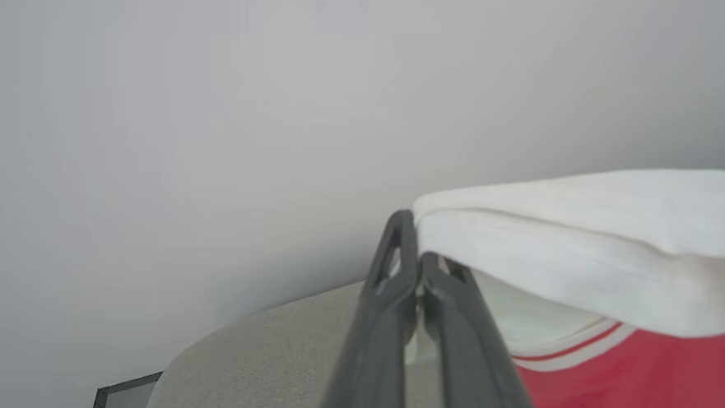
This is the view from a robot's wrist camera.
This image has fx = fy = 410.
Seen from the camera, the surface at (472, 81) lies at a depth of 39cm.
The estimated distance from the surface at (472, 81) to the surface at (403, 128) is 9cm.
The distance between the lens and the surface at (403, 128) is 43cm.
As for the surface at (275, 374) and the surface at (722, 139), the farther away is the surface at (722, 139).
